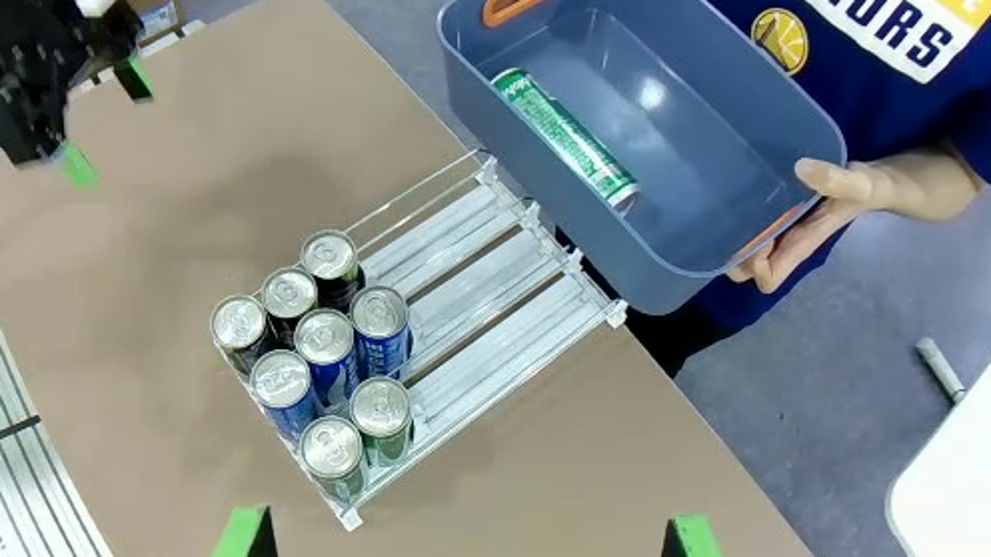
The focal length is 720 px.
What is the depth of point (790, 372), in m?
1.79
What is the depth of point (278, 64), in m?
0.90
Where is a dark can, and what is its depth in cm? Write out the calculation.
Position in the image: (282, 386)
Endpoints: (265, 408), (310, 378)
Size in the image = sqrt((310 - 265)^2 + (408 - 378)^2) = 54 px
Actual size ≈ 4.6 cm
Depth = focal length * actual size / size in the image = 720 * 4.6 / 54 = 61.3 cm
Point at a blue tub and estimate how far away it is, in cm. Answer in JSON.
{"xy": [686, 100], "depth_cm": 59.2}
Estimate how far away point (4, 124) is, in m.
0.38
